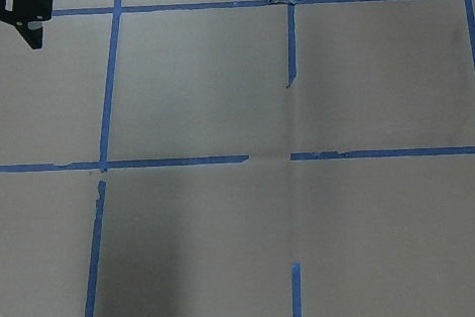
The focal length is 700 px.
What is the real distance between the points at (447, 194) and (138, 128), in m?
0.399
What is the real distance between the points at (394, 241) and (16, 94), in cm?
53.4
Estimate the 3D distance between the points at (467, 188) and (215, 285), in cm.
32.6
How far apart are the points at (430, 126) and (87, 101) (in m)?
0.451
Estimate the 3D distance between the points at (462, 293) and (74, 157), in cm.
50.6
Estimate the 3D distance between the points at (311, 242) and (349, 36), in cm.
29.5
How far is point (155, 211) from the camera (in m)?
0.867
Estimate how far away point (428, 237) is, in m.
0.832
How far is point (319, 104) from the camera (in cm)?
91.0
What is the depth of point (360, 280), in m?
0.813
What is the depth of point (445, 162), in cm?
86.8
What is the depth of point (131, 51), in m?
0.961
